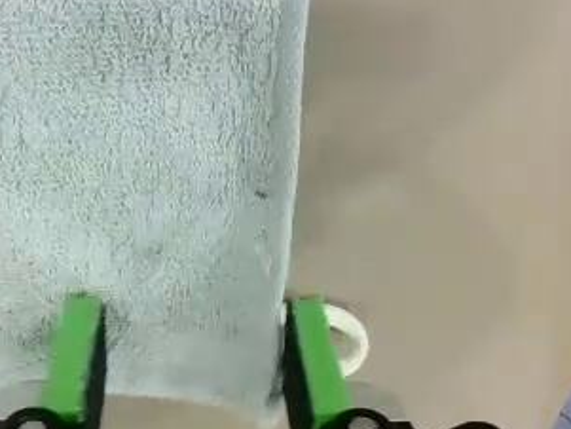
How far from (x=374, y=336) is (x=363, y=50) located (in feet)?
0.292

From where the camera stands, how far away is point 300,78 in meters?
0.155

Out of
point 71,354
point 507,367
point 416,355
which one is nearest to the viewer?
point 71,354

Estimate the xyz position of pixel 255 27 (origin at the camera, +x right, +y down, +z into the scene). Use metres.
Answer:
(-0.006, -0.040, 0.143)

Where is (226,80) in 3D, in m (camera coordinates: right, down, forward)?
(-0.012, -0.029, 0.145)

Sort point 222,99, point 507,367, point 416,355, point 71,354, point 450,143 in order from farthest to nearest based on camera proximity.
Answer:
point 507,367
point 416,355
point 450,143
point 222,99
point 71,354

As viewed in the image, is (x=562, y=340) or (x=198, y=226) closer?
(x=198, y=226)

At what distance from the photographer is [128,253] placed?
149mm

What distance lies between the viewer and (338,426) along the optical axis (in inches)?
4.22

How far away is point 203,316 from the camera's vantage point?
15.8 centimetres

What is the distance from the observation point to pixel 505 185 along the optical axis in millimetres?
203

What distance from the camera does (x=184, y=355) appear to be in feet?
0.523

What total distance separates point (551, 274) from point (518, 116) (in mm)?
71

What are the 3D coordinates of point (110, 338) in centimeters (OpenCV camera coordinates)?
(-3.9, 2.9, 15.2)

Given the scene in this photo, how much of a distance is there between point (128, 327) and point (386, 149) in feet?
0.257

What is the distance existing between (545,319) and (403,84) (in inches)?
5.00

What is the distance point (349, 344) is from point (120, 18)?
117 millimetres

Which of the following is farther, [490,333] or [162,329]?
[490,333]

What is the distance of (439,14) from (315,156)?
4.8 centimetres

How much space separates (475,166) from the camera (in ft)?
0.633

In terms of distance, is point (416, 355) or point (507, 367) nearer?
point (416, 355)

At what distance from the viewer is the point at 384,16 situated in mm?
158

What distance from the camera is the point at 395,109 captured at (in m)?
0.172
